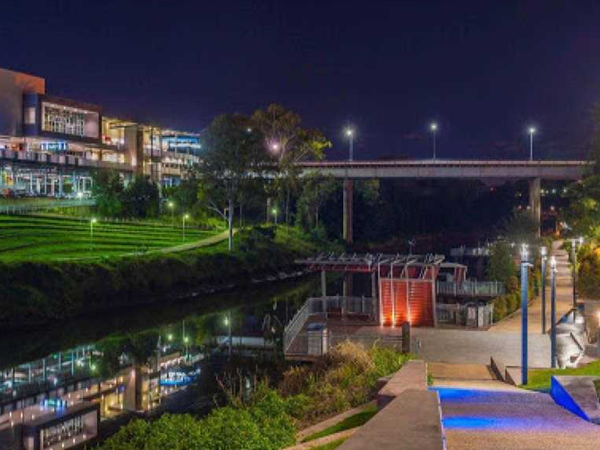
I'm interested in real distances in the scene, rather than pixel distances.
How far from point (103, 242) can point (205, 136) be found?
42.1ft

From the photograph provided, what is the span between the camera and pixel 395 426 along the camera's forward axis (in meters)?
9.13

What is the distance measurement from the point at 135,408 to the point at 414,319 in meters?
16.2

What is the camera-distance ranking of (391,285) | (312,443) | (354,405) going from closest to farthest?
(312,443)
(354,405)
(391,285)

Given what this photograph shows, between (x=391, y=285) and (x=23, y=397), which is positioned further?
(x=391, y=285)

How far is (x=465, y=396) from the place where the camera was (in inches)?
565

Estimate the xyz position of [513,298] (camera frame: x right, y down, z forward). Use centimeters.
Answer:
(1063, 366, 4046)

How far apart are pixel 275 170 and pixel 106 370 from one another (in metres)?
49.1

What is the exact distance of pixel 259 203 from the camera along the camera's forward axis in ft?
255

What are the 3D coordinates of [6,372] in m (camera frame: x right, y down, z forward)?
(-11.56, 5.79, 32.06)

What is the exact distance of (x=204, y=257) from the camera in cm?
6651

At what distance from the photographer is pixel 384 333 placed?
33500 millimetres

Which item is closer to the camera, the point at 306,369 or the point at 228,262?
the point at 306,369

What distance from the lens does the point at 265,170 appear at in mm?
76661

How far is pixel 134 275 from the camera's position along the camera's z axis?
184 feet

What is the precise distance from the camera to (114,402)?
83.4ft

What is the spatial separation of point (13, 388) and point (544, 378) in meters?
18.6

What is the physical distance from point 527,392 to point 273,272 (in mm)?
61432

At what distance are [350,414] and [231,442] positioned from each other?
351 centimetres

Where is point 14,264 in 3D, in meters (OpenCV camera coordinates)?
(-16.83, 2.31, 48.00)

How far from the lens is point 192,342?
38202mm

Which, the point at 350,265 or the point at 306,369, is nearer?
the point at 306,369

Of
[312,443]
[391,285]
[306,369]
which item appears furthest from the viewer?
[391,285]
